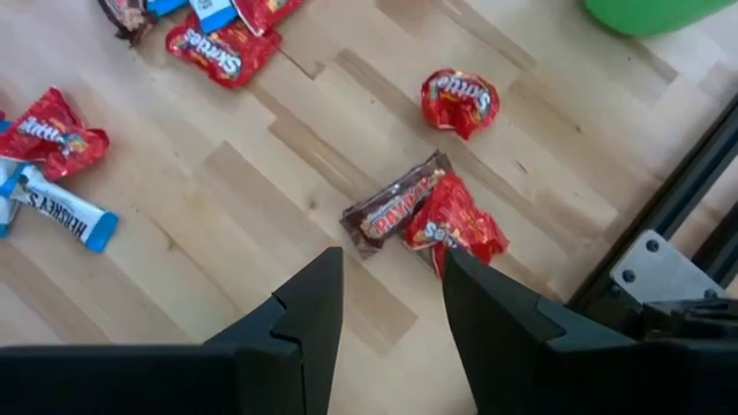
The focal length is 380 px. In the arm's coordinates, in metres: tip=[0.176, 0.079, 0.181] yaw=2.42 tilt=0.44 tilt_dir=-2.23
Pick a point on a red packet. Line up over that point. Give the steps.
Red packet: pixel (456, 226)
Where the gripper would land: (386, 245)
Gap right in the picture ≈ 0.052 m
Gap up in the picture ≈ 0.015 m
Picture right, in the arm's axes = (cos(yaw), sin(yaw)) = (cos(2.42), sin(2.42)) = (-0.751, 0.661)
Picture up, in the arm's axes = (-sin(yaw), cos(yaw)) = (-0.661, -0.751)
Move = gap right × picture right + gap up × picture up = 0.052 × (-0.751, 0.661) + 0.015 × (-0.661, -0.751) = (-0.049, 0.023) m
New position = tip + move = (0.176, 0.079) + (-0.049, 0.023) = (0.127, 0.102) m
Distance to move = √((-0.049)² + 0.023²) = 0.054 m
Lined up to begin with (within 0.02 m)? 0.054 ≥ 0.02, so no
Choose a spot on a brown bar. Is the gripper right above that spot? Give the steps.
Brown bar: pixel (392, 208)
Where the gripper would land: (386, 245)
Gap right in the picture ≈ 0.005 m
Gap up in the picture ≈ 0.029 m
Picture right, in the arm's axes = (cos(yaw), sin(yaw)) = (cos(2.42), sin(2.42)) = (-0.751, 0.661)
Picture up, in the arm's axes = (-sin(yaw), cos(yaw)) = (-0.661, -0.751)
Move = gap right × picture right + gap up × picture up = 0.005 × (-0.751, 0.661) + 0.029 × (-0.661, -0.751) = (-0.023, -0.018) m
New position = tip + move = (0.176, 0.079) + (-0.023, -0.018) = (0.153, 0.061) m
Distance to move = √((-0.023)² + (-0.018)²) = 0.029 m
Lined up (within 0.02 m)? 0.029 ≥ 0.02, so no
